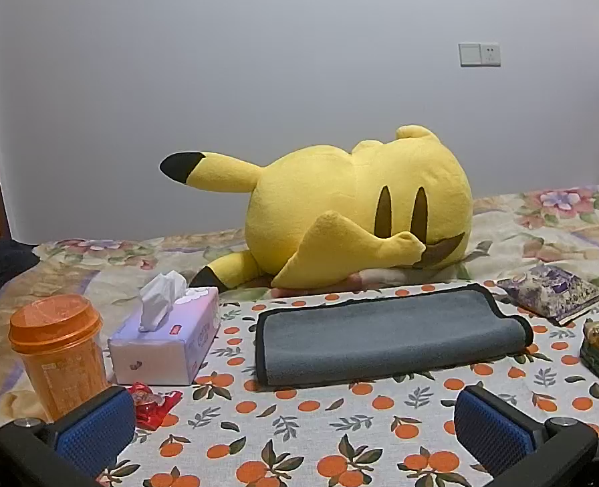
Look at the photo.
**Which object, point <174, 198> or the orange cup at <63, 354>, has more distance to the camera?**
Of point <174, 198> and the orange cup at <63, 354>, the one sitting further away is point <174, 198>.

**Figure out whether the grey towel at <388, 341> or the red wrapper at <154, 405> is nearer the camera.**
Of the two, the red wrapper at <154, 405> and the grey towel at <388, 341>, the one nearest the camera is the red wrapper.

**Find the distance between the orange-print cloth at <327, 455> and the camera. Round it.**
In camera coordinates, the orange-print cloth at <327, 455> has a depth of 15 in.

